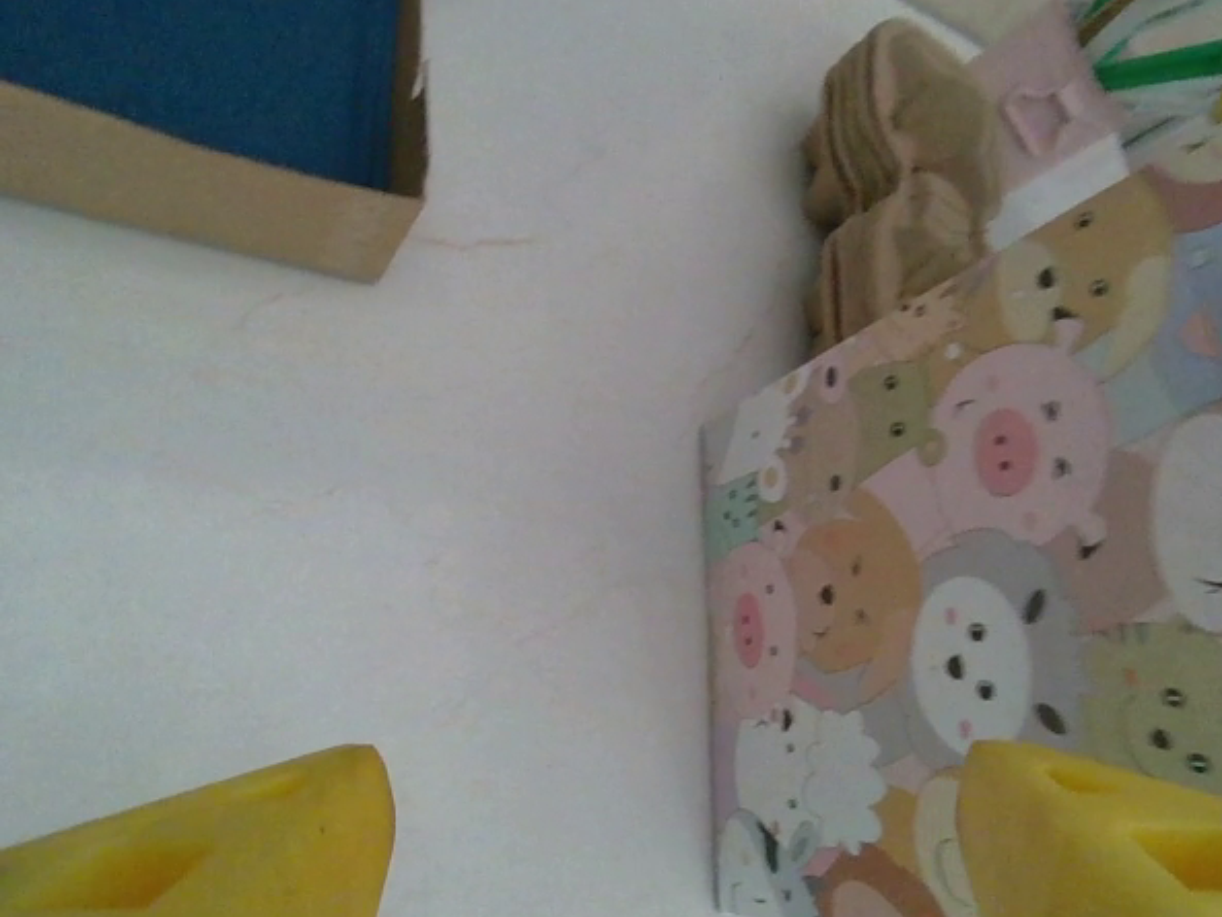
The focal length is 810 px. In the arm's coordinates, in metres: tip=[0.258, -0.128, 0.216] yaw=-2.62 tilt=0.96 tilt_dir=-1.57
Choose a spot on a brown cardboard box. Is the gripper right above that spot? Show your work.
Brown cardboard box: pixel (89, 163)
Spot straight below the gripper: (299, 778)
Error right in the picture ≈ -0.087 m
Error up in the picture ≈ 0.165 m
Picture right, in the arm's axes = (cos(yaw), sin(yaw)) = (cos(-2.62), sin(-2.62)) = (-0.867, -0.498)
Picture up, in the arm's axes = (-sin(yaw), cos(yaw)) = (0.498, -0.867)
Move = error right * picture right + error up * picture up = -0.087 * (-0.867, -0.498) + 0.165 * (0.498, -0.867) = (0.158, -0.100) m
New position = tip + move = (0.258, -0.128) + (0.158, -0.100) = (0.416, -0.228) m
Length of the move = sqrt(0.158^2 + (-0.100)^2) = 0.187 m
Lined up (within 0.02 m)? 0.187 >= 0.02, so no
